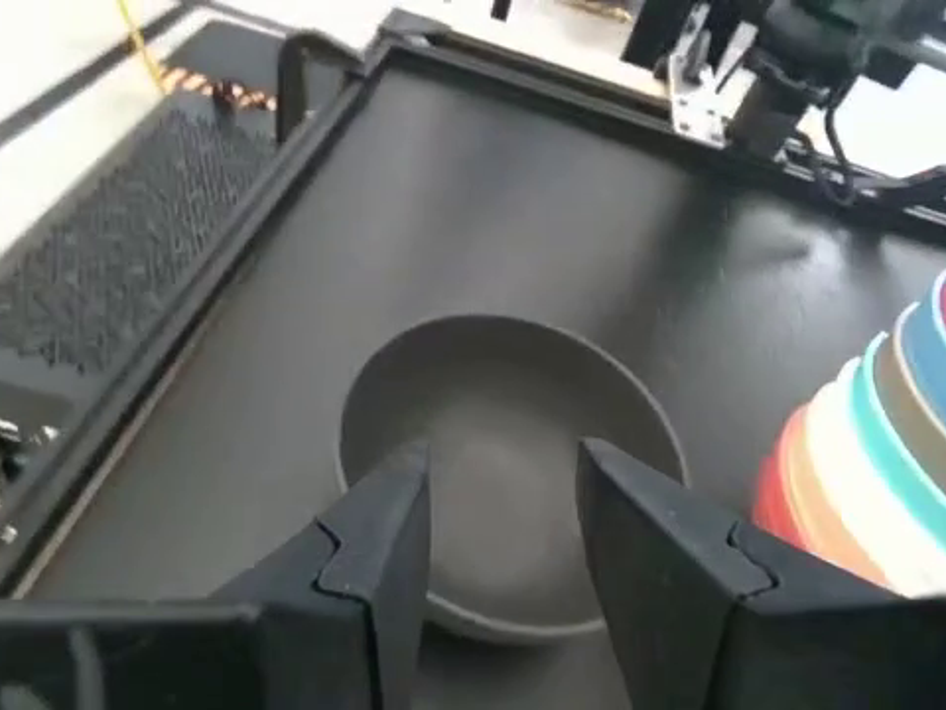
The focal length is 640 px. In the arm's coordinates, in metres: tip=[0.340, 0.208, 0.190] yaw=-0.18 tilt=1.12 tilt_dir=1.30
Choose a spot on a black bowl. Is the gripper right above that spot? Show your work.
Black bowl: at (501, 464)
Spot straight below the gripper: below the picture
Offset right in the picture ≈ 0.055 m
Offset up in the picture ≈ 0.135 m
Picture right, in the arm's axes = (cos(yaw), sin(yaw)) = (cos(-0.18), sin(-0.18)) = (0.984, -0.179)
Picture up, in the arm's axes = (-sin(yaw), cos(yaw)) = (0.179, 0.984)
Move = offset right · picture right + offset up · picture up = 0.055 · (0.984, -0.179) + 0.135 · (0.179, 0.984) = (0.078, 0.123) m
New position = tip + move = (0.340, 0.208) + (0.078, 0.123) = (0.418, 0.331) m
Length of the move = √(0.078² + 0.123²) = 0.146 m
Lined up (within 0.02 m)? 0.146 ≥ 0.02, so no
